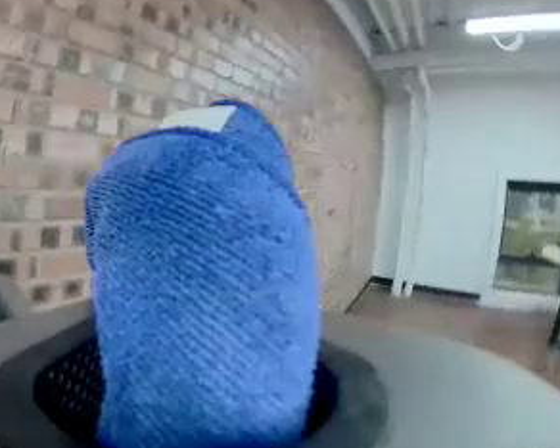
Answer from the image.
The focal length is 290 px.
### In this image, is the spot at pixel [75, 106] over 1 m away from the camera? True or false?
False.

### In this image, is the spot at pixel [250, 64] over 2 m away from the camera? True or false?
False.

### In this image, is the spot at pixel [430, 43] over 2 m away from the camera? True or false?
True.

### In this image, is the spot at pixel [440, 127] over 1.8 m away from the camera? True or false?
True.

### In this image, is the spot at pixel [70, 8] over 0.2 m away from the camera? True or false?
True.

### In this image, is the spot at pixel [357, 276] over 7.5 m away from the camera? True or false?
False.

